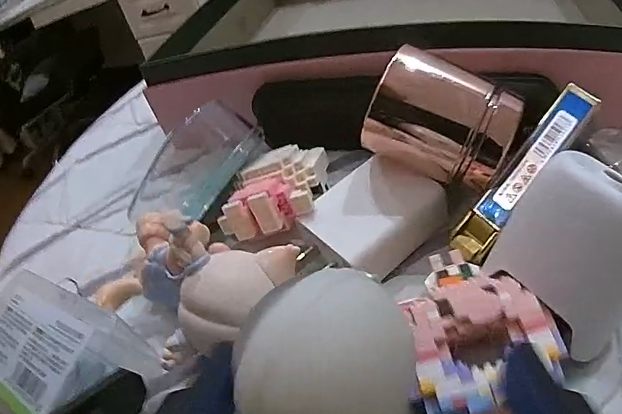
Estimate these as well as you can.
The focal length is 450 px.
Q: i want the rose-gold cup at (435, 117) where the white cylinder at (583, 238) is. how far left/right, up/down and forward/back in camera terms?
A) 40 mm to the right / 43 mm down / 33 mm back B) 40 mm to the left / 43 mm up / 33 mm back C) 40 mm to the left / 43 mm down / 33 mm back D) 40 mm to the right / 43 mm up / 33 mm back
A: A)
Q: Does the rose-gold cup measure over 29 mm across?
A) Yes B) No
A: A)
